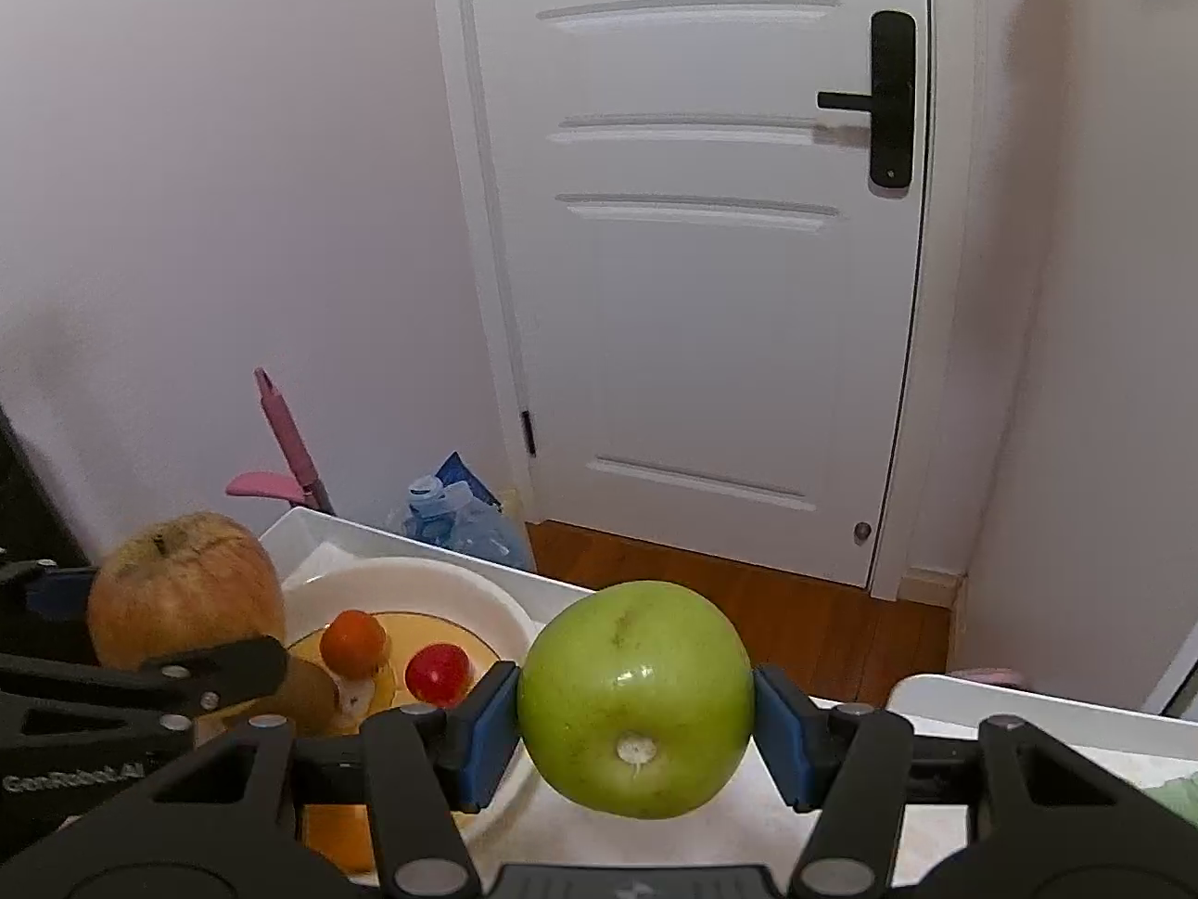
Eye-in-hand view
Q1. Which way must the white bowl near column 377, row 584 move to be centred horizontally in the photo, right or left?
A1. right

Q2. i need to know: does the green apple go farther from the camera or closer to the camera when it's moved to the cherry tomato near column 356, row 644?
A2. farther

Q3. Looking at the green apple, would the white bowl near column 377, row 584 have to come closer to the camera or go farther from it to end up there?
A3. closer

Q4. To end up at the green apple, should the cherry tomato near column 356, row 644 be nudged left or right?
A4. right

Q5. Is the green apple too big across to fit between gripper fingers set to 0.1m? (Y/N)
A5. N

